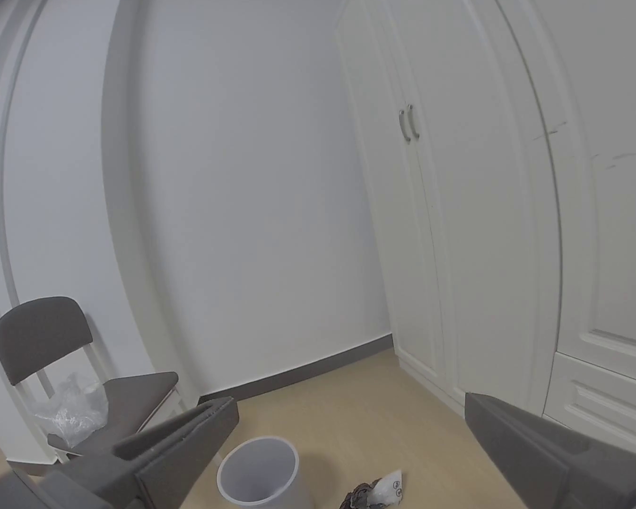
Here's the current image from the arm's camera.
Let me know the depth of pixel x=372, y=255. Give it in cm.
129.4 cm.
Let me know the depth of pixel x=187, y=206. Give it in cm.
108.1 cm.
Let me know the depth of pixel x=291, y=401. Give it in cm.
108.4 cm.
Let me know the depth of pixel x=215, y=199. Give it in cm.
110.8 cm.
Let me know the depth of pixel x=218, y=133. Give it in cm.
109.2 cm.
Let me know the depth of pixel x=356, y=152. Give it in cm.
124.7 cm.
